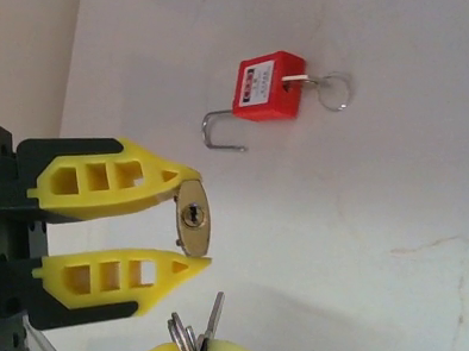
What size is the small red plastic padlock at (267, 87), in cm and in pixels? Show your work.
Real span ≈ 4.3 cm
Endpoints: (263, 121), (273, 52)
Span in the image = √((273 - 263)² + (121 - 52)²) = 70 px
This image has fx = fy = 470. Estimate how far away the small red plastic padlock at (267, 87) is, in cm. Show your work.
Depth = focal length · real span / span in the image = 470 · 4.3 / 70 = 28.9 cm
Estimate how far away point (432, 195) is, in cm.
21.4
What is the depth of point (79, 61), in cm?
71.9
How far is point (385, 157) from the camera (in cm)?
23.8
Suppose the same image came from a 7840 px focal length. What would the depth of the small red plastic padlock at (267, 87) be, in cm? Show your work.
Depth = focal length · real span / span in the image = 7840 · 4.3 / 70 = 481.6 cm
